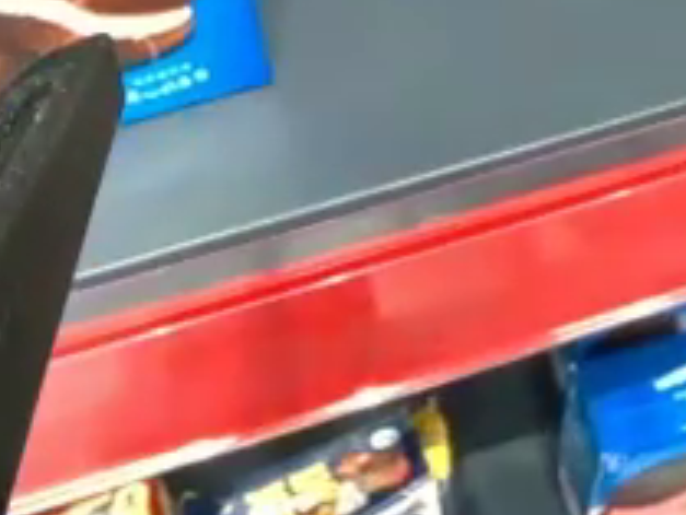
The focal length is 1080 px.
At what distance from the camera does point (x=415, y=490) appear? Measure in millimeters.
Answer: About 461 mm.
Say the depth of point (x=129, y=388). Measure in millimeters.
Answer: That's 234 mm.
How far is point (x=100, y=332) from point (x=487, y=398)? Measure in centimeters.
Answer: About 43.6 cm.
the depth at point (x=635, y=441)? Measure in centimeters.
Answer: About 49.7 cm.
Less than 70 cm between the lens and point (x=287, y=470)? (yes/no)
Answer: yes
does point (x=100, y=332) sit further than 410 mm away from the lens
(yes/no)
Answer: no
